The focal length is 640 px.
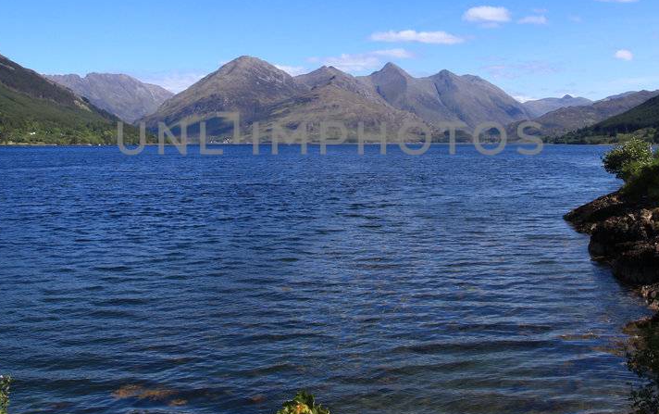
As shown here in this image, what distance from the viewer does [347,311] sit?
39.7 m

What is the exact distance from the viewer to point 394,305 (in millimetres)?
41010

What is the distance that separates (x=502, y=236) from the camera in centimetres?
6676

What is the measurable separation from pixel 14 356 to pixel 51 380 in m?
4.29

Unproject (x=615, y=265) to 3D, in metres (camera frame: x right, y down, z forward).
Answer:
(22.05, 4.31, 49.93)

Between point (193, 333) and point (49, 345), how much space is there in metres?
7.44

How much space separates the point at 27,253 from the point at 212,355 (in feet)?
113

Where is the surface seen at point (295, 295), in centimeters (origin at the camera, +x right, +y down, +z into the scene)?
(-232, 584, 4395)

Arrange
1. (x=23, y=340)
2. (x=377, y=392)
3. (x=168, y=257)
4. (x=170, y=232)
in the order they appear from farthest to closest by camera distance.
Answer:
(x=170, y=232) → (x=168, y=257) → (x=23, y=340) → (x=377, y=392)

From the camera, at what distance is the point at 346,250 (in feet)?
197

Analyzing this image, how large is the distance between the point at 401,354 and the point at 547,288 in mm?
17209

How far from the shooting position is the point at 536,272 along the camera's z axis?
163 feet

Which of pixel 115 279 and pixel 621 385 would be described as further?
pixel 115 279

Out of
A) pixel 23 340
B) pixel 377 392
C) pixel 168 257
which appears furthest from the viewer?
pixel 168 257

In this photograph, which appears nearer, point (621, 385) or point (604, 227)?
point (621, 385)

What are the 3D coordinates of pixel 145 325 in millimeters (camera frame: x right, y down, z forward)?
(-10723, 6742, 37968)

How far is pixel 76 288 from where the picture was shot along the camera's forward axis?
46330mm

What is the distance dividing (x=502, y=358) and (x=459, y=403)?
18.9ft

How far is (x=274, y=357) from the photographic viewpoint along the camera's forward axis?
3223 cm

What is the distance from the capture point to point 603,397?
2669 cm

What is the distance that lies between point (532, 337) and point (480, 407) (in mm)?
9667

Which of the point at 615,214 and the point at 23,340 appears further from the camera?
the point at 615,214

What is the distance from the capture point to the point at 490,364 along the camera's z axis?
30.7m
